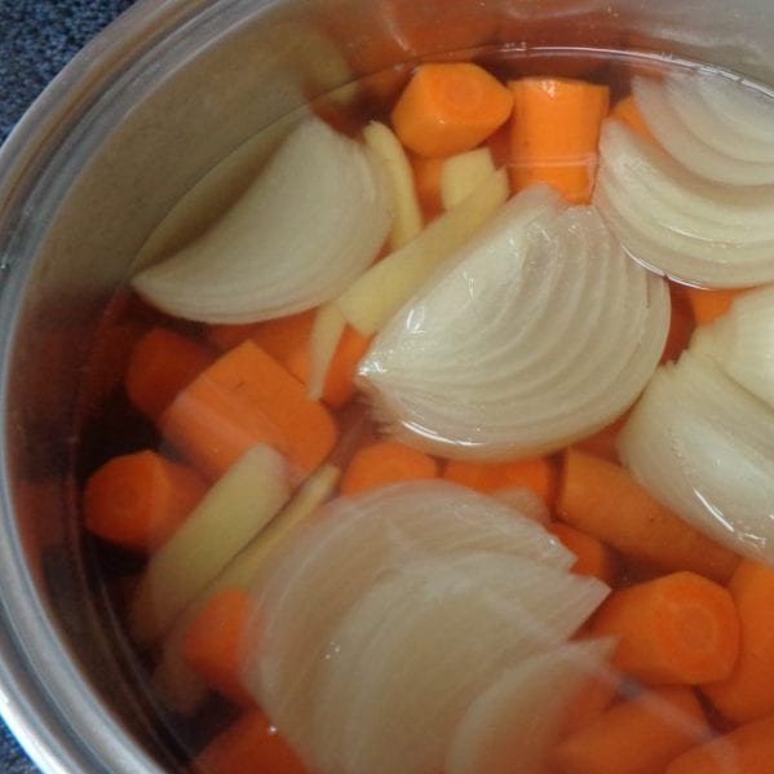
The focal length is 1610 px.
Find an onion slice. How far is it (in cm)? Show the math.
Pixel: (352, 567)
Edges: (248, 658), (487, 496)
Size in the image = sqrt((487 - 248)**2 + (658 - 496)**2) = 289 px
Real size ~ 5.8 cm
Depth = focal length * real size / size in the image = 1610 * 5.8 / 289 = 32.3 cm
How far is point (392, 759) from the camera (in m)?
0.308
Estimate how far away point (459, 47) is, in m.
0.377
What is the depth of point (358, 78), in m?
0.373
